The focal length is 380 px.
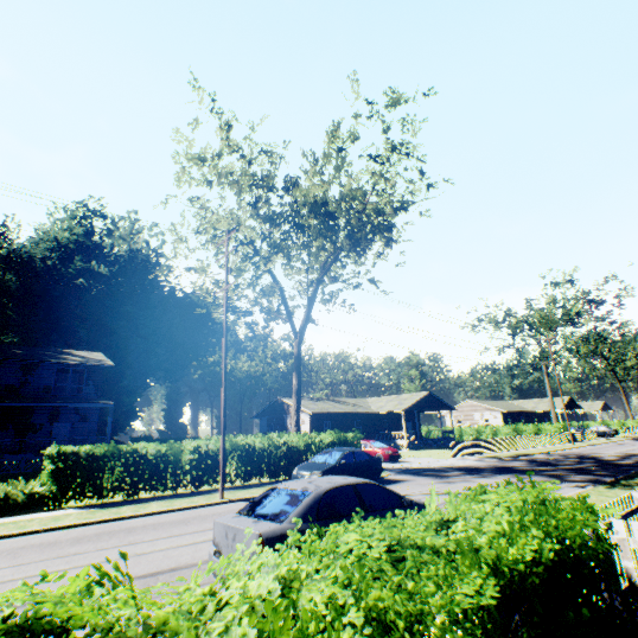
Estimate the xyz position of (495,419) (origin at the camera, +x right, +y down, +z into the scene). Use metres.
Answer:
(28.96, 16.54, 64.73)

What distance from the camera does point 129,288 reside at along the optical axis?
55.1 metres

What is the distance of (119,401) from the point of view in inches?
1871

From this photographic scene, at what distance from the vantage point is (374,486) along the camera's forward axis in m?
7.33

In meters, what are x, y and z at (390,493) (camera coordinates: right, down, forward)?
(1.36, 3.37, 7.47)

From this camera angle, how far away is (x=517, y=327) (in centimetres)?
5761

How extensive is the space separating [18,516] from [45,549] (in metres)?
5.30

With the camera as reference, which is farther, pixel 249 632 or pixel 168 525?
pixel 168 525

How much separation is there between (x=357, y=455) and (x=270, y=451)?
4.89 meters

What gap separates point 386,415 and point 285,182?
3727cm

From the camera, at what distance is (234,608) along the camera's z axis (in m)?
1.93

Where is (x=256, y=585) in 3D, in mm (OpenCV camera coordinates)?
(-340, 1429, 2053)

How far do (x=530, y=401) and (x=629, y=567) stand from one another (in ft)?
259

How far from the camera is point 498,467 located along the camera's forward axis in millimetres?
23293

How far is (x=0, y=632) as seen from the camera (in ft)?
5.25

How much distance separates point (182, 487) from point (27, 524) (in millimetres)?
6987

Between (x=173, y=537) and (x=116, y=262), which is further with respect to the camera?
(x=116, y=262)

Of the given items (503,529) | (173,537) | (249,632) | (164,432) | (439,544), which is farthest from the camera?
(164,432)

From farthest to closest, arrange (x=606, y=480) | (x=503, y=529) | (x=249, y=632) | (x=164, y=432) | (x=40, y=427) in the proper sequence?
(x=164, y=432), (x=40, y=427), (x=606, y=480), (x=503, y=529), (x=249, y=632)

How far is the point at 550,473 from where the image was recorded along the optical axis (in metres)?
19.9

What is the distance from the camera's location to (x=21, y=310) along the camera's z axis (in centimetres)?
4954

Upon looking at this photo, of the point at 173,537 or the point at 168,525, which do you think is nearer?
the point at 173,537

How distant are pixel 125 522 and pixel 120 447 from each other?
4672 mm
